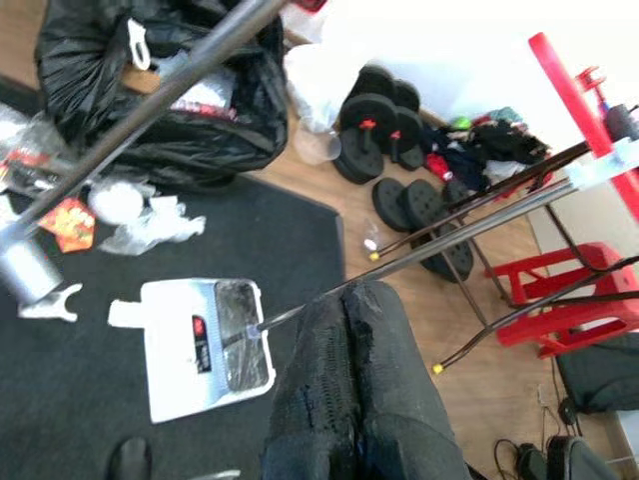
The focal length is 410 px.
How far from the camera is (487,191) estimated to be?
120.8 cm

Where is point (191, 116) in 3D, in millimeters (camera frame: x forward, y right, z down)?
(761, -255, -227)

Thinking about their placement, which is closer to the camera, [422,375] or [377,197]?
[422,375]

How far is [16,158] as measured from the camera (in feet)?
2.25

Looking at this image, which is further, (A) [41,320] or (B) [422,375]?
(A) [41,320]

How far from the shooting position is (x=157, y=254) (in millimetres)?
795

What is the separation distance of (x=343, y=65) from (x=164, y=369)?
94.2cm

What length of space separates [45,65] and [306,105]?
0.72 metres

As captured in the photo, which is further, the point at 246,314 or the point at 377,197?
the point at 377,197

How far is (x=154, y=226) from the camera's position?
2.578ft

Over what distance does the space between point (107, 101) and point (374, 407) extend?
29.61 inches

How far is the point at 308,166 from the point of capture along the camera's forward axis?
118.6cm

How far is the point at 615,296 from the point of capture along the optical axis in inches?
46.38

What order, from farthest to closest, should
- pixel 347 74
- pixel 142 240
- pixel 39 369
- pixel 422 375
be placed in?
pixel 347 74, pixel 142 240, pixel 39 369, pixel 422 375

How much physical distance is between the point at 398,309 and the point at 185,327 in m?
0.76

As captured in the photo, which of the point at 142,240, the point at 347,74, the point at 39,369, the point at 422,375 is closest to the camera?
the point at 422,375

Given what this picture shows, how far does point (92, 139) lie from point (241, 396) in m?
0.54

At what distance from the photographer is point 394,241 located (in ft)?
4.33

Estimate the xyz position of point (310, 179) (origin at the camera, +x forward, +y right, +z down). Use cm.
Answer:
(117.0, -4.5, -16.6)

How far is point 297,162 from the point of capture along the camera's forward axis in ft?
3.82

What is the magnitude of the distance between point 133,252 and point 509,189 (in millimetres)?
994

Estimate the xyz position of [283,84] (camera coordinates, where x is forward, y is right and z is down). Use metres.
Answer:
(0.894, -0.095, -0.338)

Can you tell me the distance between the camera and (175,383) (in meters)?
0.72
